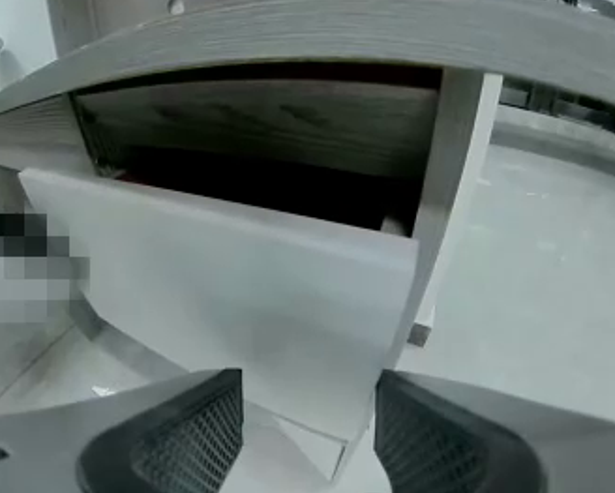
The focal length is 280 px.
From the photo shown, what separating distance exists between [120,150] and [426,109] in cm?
19.2

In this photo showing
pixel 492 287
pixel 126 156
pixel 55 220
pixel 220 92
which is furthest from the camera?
pixel 492 287

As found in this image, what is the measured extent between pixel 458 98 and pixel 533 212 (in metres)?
1.691

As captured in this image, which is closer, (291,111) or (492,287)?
(291,111)

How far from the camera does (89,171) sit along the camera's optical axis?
0.164 meters

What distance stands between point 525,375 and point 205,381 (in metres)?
0.902

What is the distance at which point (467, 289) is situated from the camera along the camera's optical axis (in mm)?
901

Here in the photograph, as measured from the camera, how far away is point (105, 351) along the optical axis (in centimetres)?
70.9

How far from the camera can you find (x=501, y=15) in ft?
0.088

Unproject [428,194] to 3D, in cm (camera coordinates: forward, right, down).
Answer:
(8.7, 3.9, -1.7)

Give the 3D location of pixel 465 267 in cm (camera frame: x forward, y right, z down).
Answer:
(98.6, 59.2, 8.0)

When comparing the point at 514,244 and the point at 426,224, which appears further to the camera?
the point at 514,244

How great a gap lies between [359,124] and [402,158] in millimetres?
21

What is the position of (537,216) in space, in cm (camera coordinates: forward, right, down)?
(126.1, 121.1, -14.8)

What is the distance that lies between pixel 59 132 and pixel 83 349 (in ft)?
2.775

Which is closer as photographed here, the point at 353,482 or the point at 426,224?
the point at 426,224

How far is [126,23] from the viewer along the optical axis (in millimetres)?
489

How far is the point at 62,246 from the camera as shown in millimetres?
136

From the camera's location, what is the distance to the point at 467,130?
7.0 cm

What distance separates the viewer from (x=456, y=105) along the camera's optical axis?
0.222ft

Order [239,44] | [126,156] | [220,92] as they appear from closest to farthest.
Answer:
1. [239,44]
2. [220,92]
3. [126,156]

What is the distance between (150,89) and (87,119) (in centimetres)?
7.6

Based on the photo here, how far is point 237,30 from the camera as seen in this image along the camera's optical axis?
0.133 feet
